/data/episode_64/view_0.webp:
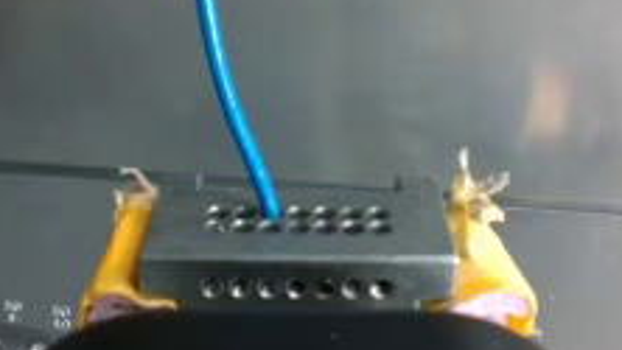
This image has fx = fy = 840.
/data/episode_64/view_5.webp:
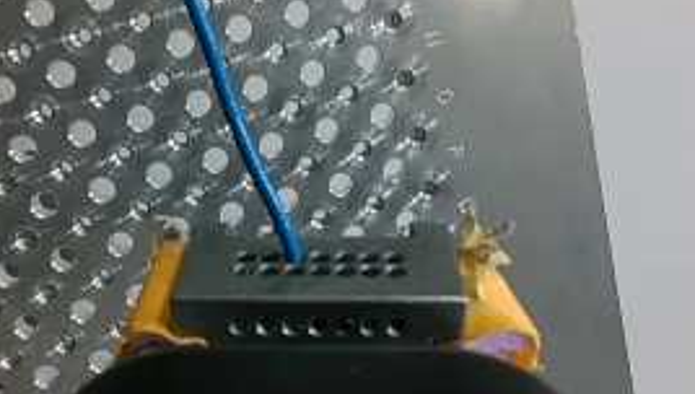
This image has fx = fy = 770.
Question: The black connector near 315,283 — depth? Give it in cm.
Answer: About 11.7 centimetres

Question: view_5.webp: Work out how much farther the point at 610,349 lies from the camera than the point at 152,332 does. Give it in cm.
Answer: About 18.7 centimetres

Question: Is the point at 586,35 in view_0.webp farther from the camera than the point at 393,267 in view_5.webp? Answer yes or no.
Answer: Yes

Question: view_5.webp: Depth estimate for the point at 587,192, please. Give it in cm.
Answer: About 28.6 centimetres

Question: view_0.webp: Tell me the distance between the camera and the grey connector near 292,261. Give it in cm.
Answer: About 11.0 centimetres

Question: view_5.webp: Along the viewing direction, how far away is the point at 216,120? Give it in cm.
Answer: About 26.0 centimetres

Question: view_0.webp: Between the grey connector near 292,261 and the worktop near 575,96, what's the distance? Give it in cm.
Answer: About 15.3 centimetres

